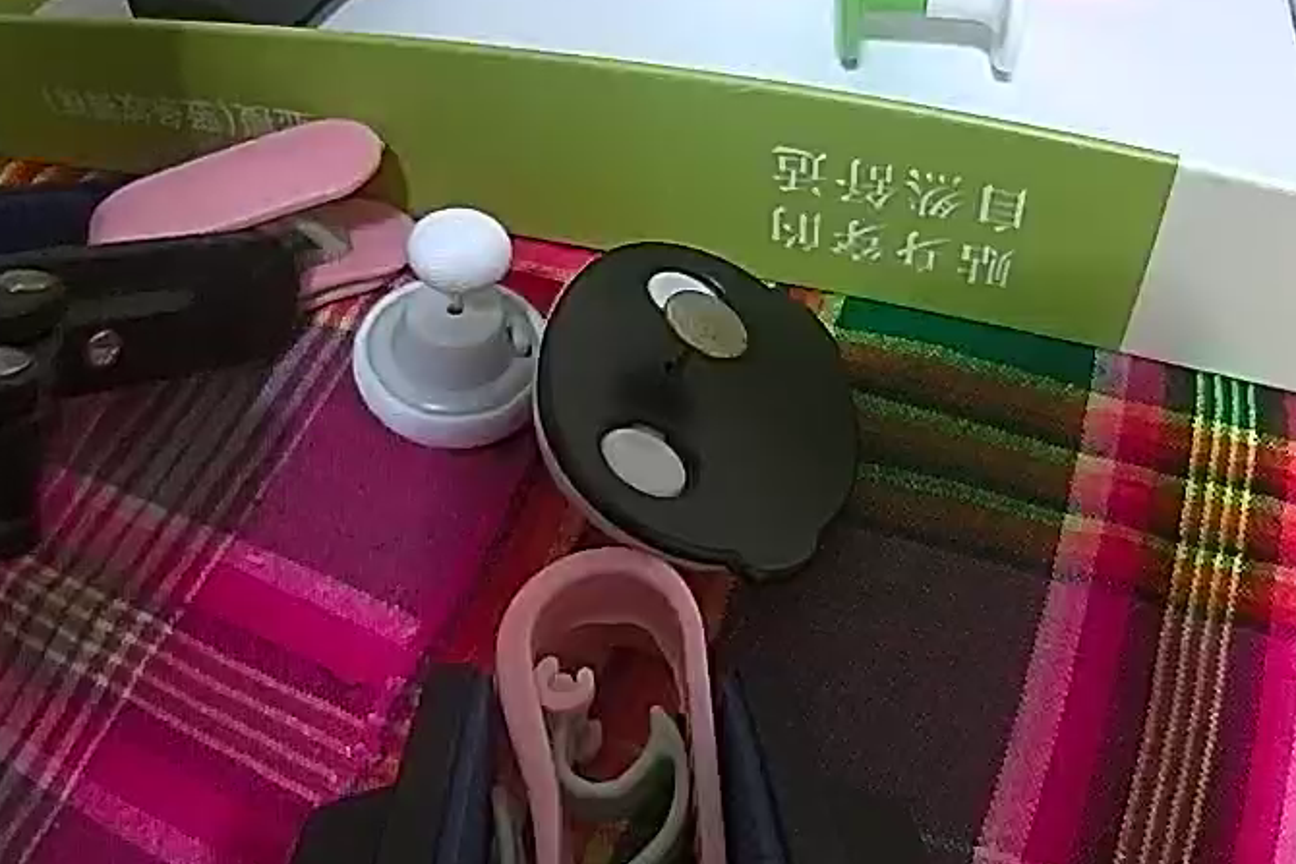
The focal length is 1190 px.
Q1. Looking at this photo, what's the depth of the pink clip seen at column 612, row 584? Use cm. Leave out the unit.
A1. 12.1

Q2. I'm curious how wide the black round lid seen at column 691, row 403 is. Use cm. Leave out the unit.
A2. 3.9

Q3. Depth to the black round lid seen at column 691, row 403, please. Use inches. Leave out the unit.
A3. 5.3

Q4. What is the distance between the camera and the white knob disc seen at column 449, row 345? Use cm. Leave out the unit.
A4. 14.3

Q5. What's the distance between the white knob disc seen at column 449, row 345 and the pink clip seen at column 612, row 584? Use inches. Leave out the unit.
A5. 1.5

